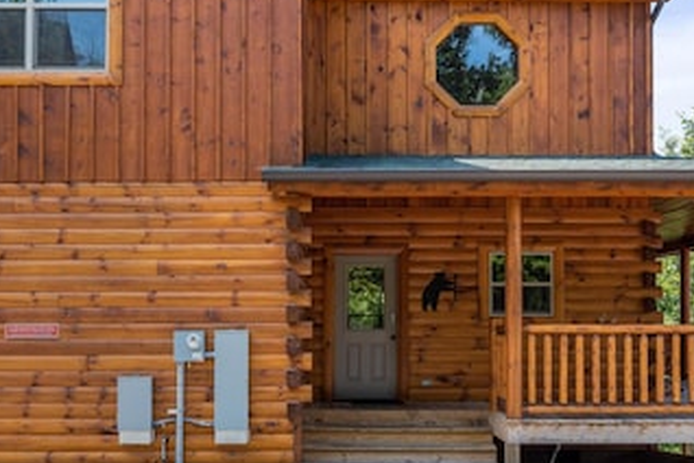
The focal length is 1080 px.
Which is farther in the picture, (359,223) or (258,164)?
(359,223)

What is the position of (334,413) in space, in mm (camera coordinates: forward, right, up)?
(12443, -133, -2061)

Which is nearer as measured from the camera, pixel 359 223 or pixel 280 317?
pixel 280 317

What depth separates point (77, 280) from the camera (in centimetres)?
1093

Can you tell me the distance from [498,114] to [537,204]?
1.25 meters

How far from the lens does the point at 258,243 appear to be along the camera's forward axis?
10914 millimetres

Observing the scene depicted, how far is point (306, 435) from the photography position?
39.5 feet

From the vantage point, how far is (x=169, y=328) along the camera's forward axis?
430 inches

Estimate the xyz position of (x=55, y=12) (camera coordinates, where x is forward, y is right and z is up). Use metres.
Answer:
(11.00, -2.99, 2.25)

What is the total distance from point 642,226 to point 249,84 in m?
5.82

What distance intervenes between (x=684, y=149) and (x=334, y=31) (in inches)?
1158

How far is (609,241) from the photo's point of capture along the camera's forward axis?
13.9 metres

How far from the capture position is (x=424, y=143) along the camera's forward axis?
13634 mm

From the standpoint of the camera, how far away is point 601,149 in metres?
13.6

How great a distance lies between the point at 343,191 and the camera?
10.9 metres

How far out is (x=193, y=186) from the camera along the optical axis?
35.8 feet

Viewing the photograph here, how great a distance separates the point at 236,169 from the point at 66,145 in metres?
1.73

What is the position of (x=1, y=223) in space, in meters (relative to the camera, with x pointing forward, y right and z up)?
(10.92, -3.47, 0.08)

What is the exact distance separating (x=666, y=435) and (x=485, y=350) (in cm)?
322

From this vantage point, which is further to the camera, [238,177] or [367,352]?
[367,352]

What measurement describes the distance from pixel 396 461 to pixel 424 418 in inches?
36.1
